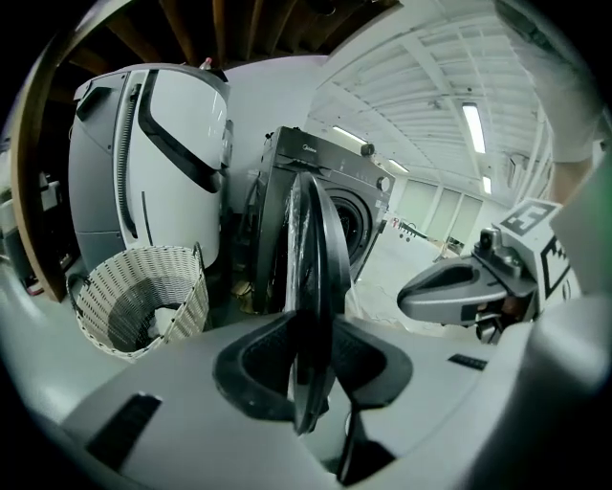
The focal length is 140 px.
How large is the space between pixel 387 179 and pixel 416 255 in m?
3.276

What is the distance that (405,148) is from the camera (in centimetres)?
327.7

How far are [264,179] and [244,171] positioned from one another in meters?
1.370

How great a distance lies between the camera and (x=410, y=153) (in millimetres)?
3423

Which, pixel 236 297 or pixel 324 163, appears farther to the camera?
pixel 236 297

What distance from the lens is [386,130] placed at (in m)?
2.800

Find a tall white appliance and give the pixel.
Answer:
(144,164)

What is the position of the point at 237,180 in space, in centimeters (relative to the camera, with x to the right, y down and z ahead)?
(-84.8, -77.2, 155.5)

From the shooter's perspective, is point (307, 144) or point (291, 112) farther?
point (291, 112)

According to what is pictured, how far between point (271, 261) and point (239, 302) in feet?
1.299

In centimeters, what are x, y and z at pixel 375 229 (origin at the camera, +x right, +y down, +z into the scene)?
(35.0, -8.1, 71.8)

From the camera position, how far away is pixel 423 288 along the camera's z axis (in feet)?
0.421

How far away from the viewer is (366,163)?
0.519 metres

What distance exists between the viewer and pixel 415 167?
407.9 cm

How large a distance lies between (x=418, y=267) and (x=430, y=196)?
11.869 feet

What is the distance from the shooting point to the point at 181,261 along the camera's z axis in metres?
0.429

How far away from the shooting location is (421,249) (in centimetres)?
289.1

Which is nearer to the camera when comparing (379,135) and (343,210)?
(343,210)
